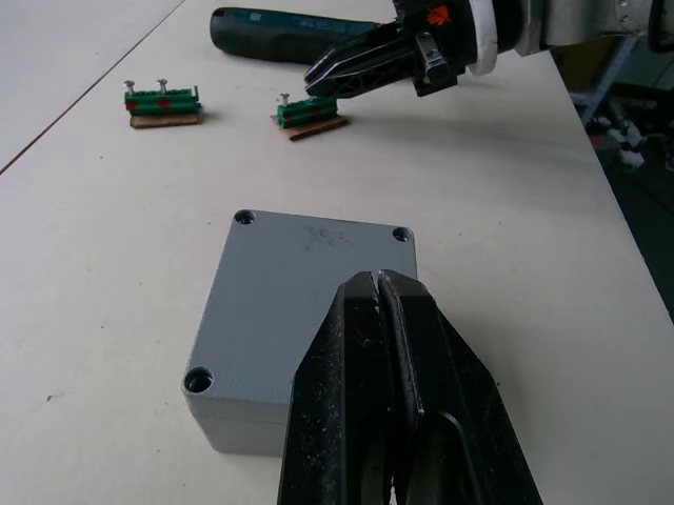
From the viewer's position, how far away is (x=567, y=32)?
232mm

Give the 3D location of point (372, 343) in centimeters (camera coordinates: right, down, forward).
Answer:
(0.6, 1.5, 6.7)

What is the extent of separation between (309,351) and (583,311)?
0.202 meters

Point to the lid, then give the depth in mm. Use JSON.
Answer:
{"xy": [305, 289], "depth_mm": 145}

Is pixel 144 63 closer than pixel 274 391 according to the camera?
No

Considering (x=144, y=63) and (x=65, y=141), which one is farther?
(x=144, y=63)

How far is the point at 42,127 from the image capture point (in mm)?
273

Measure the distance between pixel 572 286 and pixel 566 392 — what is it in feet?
0.217

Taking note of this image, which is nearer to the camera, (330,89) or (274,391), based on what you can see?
(274,391)

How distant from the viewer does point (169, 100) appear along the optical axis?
0.918ft

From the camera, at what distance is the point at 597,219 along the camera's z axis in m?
0.267

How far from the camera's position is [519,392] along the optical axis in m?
0.185

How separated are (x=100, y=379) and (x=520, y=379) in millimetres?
185

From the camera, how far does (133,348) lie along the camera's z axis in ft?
0.599

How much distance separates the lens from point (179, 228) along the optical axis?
0.752ft

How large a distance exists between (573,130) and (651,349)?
0.197 metres

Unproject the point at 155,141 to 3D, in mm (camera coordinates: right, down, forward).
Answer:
(-122, -73, 275)

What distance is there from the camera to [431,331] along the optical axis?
0.223 ft
